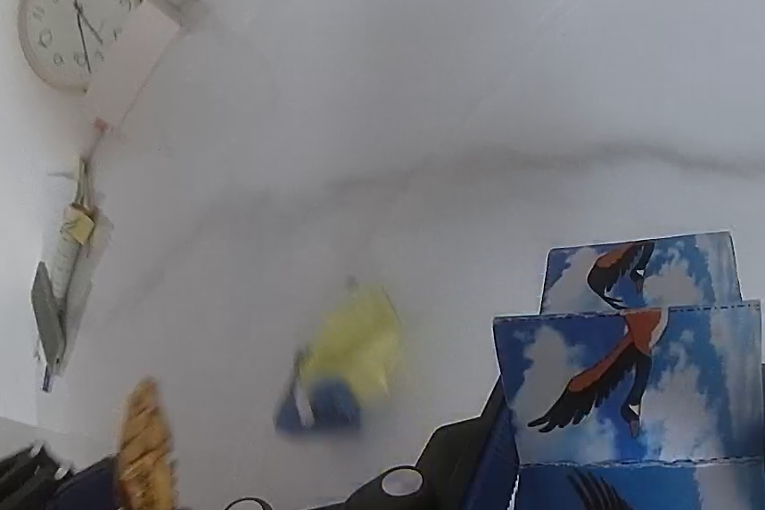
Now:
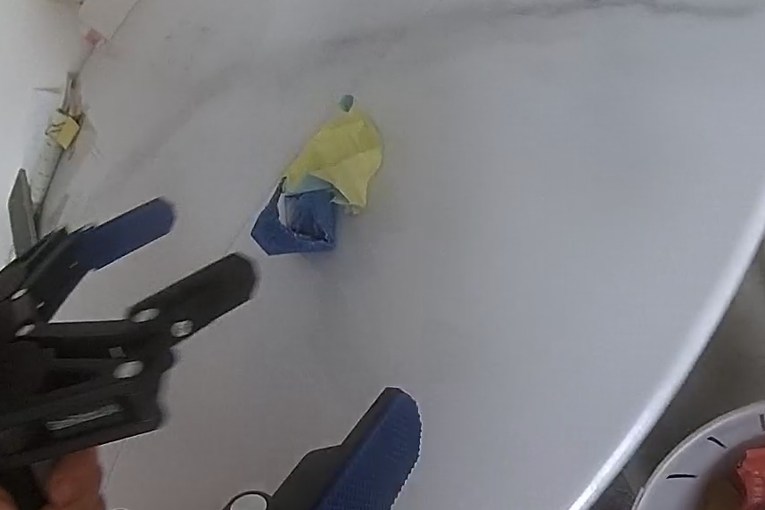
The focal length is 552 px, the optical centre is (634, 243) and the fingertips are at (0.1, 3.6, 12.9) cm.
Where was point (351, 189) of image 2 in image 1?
[367, 381]
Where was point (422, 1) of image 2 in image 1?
[425, 139]
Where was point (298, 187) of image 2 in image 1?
[312, 378]
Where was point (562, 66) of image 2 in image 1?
[584, 241]
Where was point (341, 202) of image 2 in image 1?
[358, 395]
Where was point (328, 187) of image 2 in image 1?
[343, 381]
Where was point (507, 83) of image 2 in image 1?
[527, 259]
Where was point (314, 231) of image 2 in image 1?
[336, 415]
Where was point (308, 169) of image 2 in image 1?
[320, 361]
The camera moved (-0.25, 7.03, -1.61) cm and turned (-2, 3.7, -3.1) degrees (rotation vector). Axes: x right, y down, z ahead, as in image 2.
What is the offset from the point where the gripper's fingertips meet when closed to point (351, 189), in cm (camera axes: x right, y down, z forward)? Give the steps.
Match in image 1: (367, 381)
Lens distortion: too large to triangulate
Depth: about 22.5 cm
Right of the camera: about -12.8 cm
Down from the camera: about -2.4 cm
From the fingertips = (right, down, depth) - fingertips = (-12.8, -2.4, 22.5) - (0.1, 3.6, 12.9) = (-12.9, -6.0, 9.6) cm
Between the fingers? no
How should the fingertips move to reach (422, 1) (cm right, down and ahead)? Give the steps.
Match in image 1: (425, 139)
Lens distortion: too large to triangulate
Depth: about 28.3 cm
Right of the camera: about -12.4 cm
Down from the camera: about -14.2 cm
From the fingertips = (right, down, depth) - fingertips = (-12.4, -14.2, 28.3) - (0.1, 3.6, 12.9) = (-12.5, -17.8, 15.4) cm
Between the fingers? no
